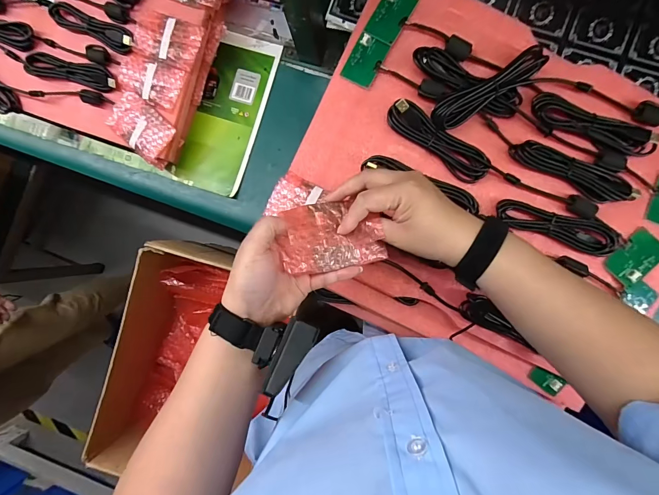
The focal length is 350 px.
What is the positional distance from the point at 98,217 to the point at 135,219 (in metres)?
0.129

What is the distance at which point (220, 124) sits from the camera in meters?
0.629

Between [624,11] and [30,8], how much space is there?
956 mm

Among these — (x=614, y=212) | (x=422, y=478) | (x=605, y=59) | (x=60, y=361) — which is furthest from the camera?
(x=60, y=361)

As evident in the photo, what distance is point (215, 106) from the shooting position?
24.79 inches

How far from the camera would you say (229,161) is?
0.632 m

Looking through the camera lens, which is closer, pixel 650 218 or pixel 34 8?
pixel 650 218

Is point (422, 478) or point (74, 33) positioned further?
point (74, 33)

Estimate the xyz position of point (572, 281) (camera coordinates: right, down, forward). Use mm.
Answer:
(206, 29, 295)

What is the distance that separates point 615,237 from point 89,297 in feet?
4.049

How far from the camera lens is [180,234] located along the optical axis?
144.3cm

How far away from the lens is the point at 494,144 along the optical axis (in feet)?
1.486

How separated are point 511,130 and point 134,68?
1.890 ft

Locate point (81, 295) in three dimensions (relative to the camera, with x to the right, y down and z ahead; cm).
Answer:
(-73.5, 14.1, 103.2)

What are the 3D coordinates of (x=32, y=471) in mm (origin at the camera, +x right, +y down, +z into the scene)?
(-1106, 832, 1297)

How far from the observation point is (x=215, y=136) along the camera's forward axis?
633 mm

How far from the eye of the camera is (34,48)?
1.890ft

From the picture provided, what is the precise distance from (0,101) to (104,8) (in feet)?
0.797

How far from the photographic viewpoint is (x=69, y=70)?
570mm

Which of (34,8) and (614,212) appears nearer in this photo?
(614,212)

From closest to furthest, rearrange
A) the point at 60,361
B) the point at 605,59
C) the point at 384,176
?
the point at 384,176 → the point at 605,59 → the point at 60,361

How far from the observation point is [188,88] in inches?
22.61
